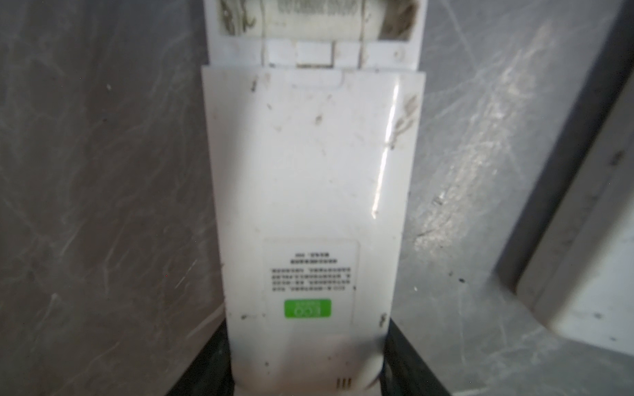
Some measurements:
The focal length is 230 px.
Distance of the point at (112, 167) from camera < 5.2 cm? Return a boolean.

false

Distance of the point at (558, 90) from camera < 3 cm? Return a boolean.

false

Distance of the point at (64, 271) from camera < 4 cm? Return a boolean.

false

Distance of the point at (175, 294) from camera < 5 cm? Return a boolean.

false

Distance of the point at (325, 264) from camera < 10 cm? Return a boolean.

true

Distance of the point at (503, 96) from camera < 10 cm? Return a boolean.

true

